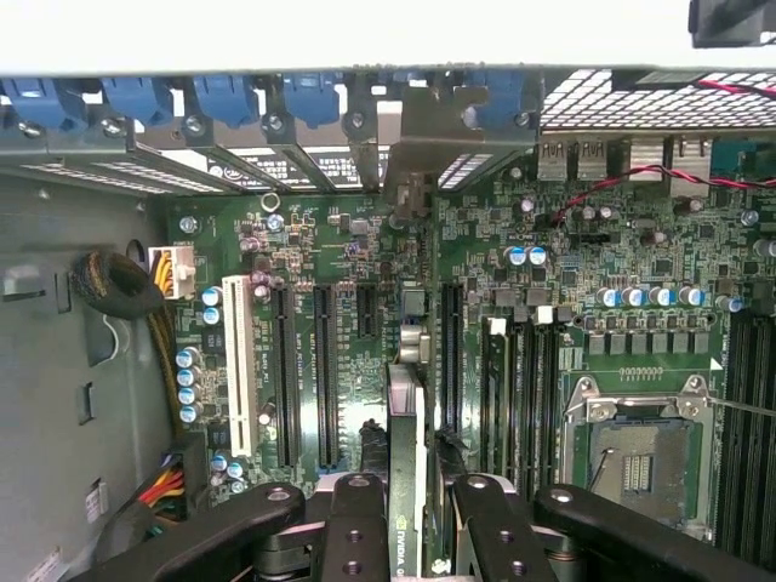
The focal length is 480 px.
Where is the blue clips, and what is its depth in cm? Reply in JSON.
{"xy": [224, 97], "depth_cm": 10.4}
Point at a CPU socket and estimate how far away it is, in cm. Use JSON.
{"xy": [637, 455], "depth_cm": 24.1}
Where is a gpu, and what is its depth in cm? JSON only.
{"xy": [406, 426], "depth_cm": 14.9}
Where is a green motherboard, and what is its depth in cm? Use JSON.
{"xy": [327, 241], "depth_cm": 23.0}
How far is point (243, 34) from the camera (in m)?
0.08
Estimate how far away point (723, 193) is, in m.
0.23
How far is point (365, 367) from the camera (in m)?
0.24
